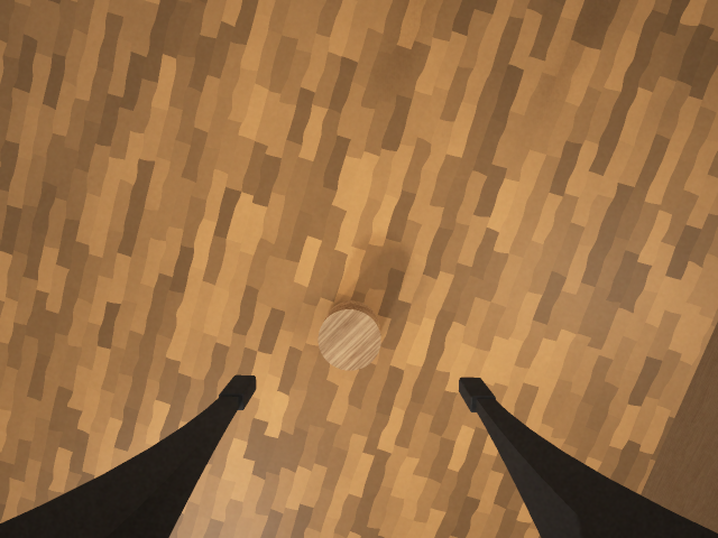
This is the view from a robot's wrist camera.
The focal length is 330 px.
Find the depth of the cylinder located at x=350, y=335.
21.5 cm
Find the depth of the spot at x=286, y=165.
23.3 cm
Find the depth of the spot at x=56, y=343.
25.2 cm
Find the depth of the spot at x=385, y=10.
22.1 cm
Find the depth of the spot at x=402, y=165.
23.1 cm
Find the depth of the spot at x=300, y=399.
25.1 cm
